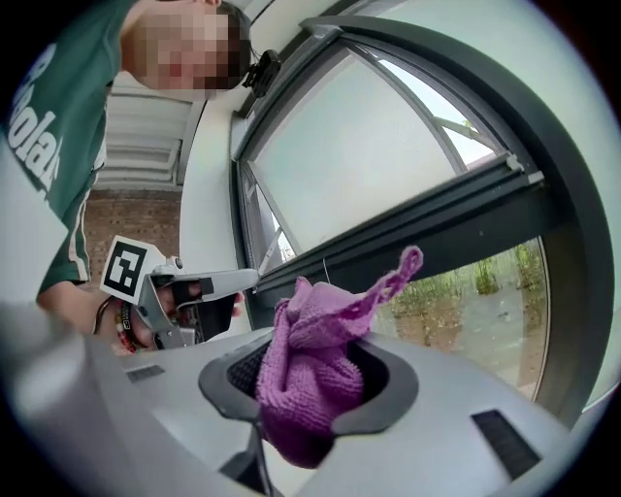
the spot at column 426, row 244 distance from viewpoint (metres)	0.191
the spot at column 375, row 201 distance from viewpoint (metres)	0.467
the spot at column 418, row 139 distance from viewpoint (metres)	0.326
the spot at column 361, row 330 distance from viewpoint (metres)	0.078
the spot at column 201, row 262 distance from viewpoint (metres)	0.506
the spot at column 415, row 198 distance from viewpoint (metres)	0.190
